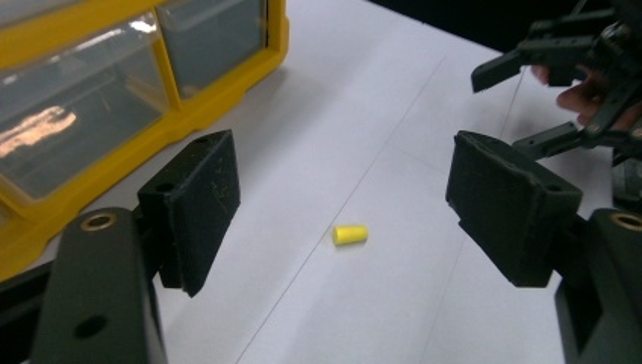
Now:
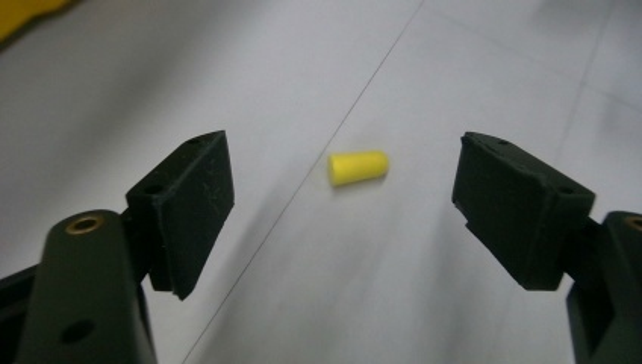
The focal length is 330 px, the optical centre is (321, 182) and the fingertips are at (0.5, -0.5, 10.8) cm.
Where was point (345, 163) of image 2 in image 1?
[344, 230]
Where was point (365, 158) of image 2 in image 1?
[355, 228]
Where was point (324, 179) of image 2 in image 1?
[331, 241]
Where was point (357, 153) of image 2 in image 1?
[350, 226]
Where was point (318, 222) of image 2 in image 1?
[327, 265]
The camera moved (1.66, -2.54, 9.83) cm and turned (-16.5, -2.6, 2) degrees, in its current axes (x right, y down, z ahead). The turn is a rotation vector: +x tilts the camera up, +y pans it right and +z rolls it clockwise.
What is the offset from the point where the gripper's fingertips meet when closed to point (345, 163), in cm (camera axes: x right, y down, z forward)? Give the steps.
In image 1: (344, 230)
Lens distortion: small
Corrected for the turn = (344, 230) rotated by (16.5, 2.6, -2) degrees = (359, 133)
Parallax in y = 133 - 163 = -30 px
Pixels from centre = 133 - 182 = -49 px
Depth = (focal length * move down - pixels from centre * move ahead) / parallax = (330 * (-2.54) - (-49) * 9.83) / (-30) = (-838.2 - (-481.67)) / (-30) = -356.53 / (-30) = 11.9 cm
Right of the camera = (x - centre x) * depth / focal length = (345 - 321) * 11.9 / 330 = 0.9 cm
Down from the camera = (y - centre y) * depth / focal length = (163 - 182) * 11.9 / 330 = -0.7 cm
Offset = (right, down, depth) - fingertips = (0.9, -0.7, 11.9) - (0.5, -0.5, 10.8) = (0.4, -0.2, 1.1) cm
If I closed now, would that point be between the fingertips? maybe
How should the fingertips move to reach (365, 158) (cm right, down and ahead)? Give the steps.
In image 1: (355, 228)
Lens distortion: small
Corrected for the turn = (355, 228) rotated by (16.5, 2.6, -2) degrees = (370, 131)
Parallax in y = 131 - 158 = -27 px
Pixels from centre = 131 - 182 = -51 px
Depth = (focal length * move down - pixels from centre * move ahead) / parallax = (330 * (-2.54) - (-51) * 9.83) / (-27) = (-838.2 - (-501.33)) / (-27) = -336.87 / (-27) = 12.5 cm
Right of the camera = (x - centre x) * depth / focal length = (365 - 321) * 12.5 / 330 = 1.7 cm
Down from the camera = (y - centre y) * depth / focal length = (158 - 182) * 12.5 / 330 = -0.9 cm
Offset = (right, down, depth) - fingertips = (1.7, -0.9, 12.5) - (0.5, -0.5, 10.8) = (1.2, -0.4, 1.7) cm
If I closed now, would that point be between the fingertips? no
